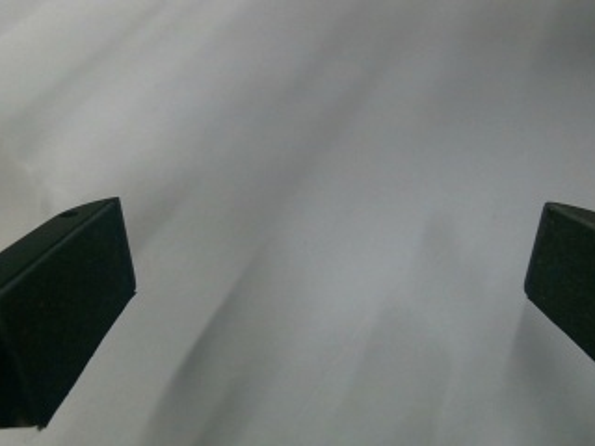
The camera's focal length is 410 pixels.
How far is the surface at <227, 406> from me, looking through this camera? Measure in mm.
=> 113
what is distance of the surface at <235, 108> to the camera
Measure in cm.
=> 17.5
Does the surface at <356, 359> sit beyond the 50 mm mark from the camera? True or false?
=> True
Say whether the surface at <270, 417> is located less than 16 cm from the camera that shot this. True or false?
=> True
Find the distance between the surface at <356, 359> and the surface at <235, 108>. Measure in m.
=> 0.115
